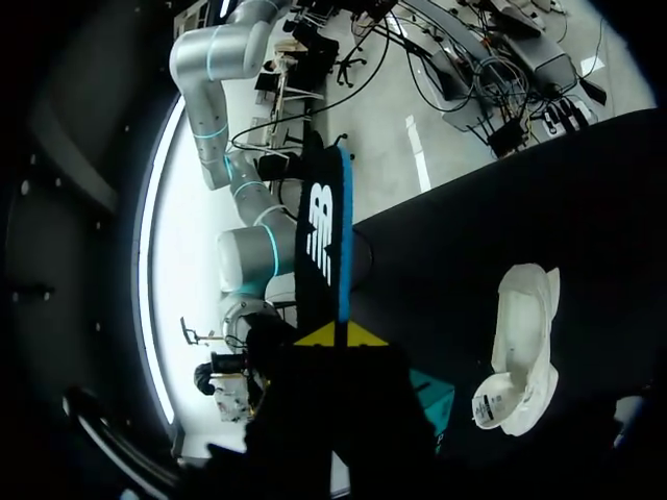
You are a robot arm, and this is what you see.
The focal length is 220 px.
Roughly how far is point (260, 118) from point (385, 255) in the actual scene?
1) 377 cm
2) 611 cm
1) 377 cm

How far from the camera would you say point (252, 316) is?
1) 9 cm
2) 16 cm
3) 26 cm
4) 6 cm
3) 26 cm

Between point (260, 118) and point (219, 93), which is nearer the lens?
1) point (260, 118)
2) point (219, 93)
2) point (219, 93)

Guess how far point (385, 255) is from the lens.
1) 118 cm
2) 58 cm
2) 58 cm

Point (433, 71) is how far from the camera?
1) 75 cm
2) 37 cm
1) 75 cm

